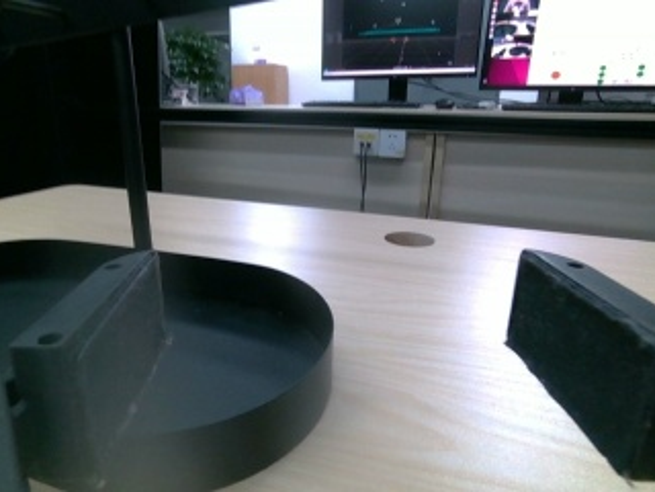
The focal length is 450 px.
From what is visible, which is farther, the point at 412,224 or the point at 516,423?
the point at 412,224

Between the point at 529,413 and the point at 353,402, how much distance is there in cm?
8.0

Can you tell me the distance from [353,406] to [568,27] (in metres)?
1.647

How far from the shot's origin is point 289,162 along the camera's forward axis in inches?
61.40

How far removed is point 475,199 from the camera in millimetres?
1376

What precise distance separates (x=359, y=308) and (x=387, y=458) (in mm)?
130

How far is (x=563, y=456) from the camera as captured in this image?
18.4cm

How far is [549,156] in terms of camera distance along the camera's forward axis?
4.127 feet

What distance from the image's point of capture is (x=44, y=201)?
56.9 centimetres

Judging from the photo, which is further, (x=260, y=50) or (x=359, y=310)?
(x=260, y=50)

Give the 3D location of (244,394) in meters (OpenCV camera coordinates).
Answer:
(-0.039, 0.069, 0.204)

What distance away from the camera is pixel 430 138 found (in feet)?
4.514

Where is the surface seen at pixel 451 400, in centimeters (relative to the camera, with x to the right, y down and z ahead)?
(5.8, 7.3, 21.3)

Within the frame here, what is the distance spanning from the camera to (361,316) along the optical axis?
11.40 inches

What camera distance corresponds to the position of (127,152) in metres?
0.266

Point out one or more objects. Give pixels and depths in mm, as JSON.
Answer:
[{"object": "wall socket", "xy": [373, 140], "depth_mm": 1426}, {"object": "tray", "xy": [275, 308], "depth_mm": 276}]

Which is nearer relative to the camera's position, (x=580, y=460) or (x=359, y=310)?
(x=580, y=460)

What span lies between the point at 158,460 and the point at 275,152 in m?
1.483
